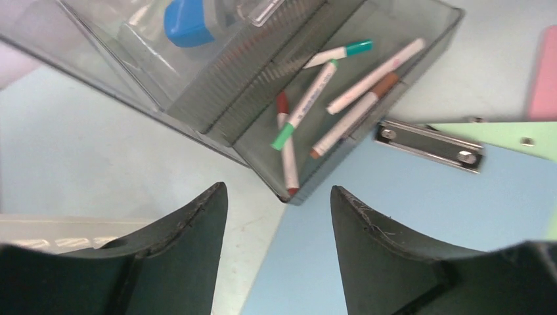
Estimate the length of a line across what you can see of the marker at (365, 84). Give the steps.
Physical span ≈ 12.7 cm
Edges: (328, 112), (424, 40)
Span in pixels = sqrt((424 - 328)^2 + (112 - 40)^2) = 120 px
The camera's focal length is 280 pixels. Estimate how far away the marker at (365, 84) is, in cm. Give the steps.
Distance from the camera = focal length * physical span / span in pixels = 280 * 12.7 / 120 = 29.6 cm
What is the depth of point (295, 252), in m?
0.298
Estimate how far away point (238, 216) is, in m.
0.327
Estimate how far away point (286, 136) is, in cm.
30.3
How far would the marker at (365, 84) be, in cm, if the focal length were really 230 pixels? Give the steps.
Distance from the camera = focal length * physical span / span in pixels = 230 * 12.7 / 120 = 24.3 cm
